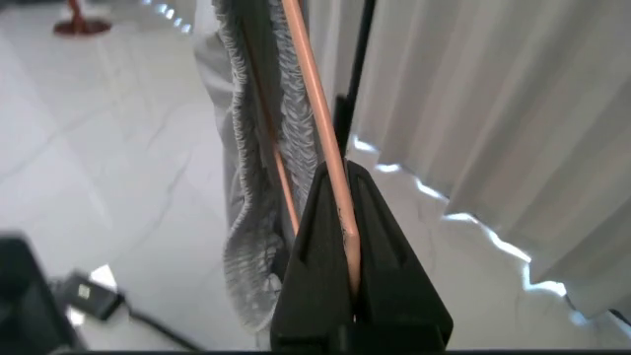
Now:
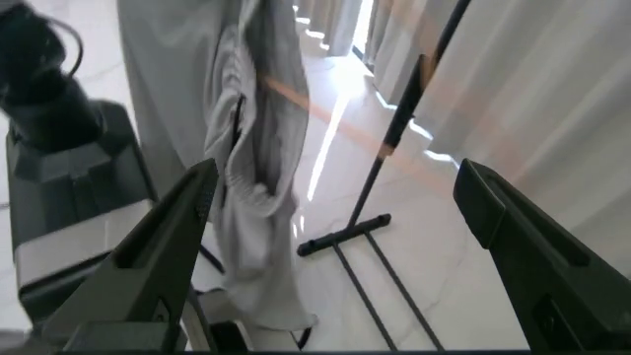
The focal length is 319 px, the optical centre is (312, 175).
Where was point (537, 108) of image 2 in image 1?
[463, 108]
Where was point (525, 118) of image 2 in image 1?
[455, 119]
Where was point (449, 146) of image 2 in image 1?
[395, 156]
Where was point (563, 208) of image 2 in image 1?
[510, 194]
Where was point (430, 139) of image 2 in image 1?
[376, 153]
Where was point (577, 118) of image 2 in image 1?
[499, 111]
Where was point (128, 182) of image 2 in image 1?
[36, 336]
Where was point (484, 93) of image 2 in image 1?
[413, 101]
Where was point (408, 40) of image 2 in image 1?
[332, 65]
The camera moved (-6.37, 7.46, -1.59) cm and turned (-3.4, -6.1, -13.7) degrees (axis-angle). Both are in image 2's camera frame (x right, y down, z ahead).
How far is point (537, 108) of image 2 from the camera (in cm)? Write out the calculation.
Same point in image 1: (463, 108)
Lens distortion: small
Without the rotation = (463, 108) rotated by (3.4, 6.1, 13.7) degrees = (524, 128)
Disparity in y = 128 - 108 = 20 px
Pixels from centre = 128 - 175 = -47 px
Depth = (focal length * move down - pixels from centre * move ahead) / disparity = (319 * 7.46 - (-47) * (-1.59)) / 20 = (2379.74 - 74.73) / 20 = 2305.01 / 20 = 115.3 cm
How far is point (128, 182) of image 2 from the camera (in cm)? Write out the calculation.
Same point in image 1: (36, 336)
Lens distortion: small
Without the rotation = (36, 336) rotated by (3.4, 6.1, 13.7) degrees = (71, 243)
Disparity in y = 243 - 182 = 61 px
Pixels from centre = 243 - 175 = 68 px
Depth = (focal length * move down - pixels from centre * move ahead) / disparity = (319 * 7.46 - 68 * (-1.59)) / 61 = (2379.74 - (-108.12)) / 61 = 2487.86 / 61 = 40.8 cm
